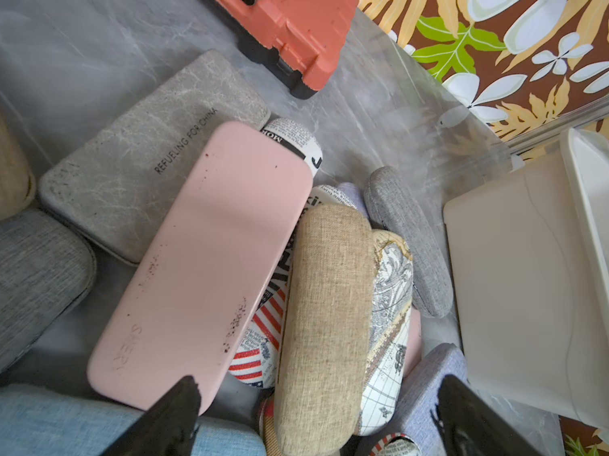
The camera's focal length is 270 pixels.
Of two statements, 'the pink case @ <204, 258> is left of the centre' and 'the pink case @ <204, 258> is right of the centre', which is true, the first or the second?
the first
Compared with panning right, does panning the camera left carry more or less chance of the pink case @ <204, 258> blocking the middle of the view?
more
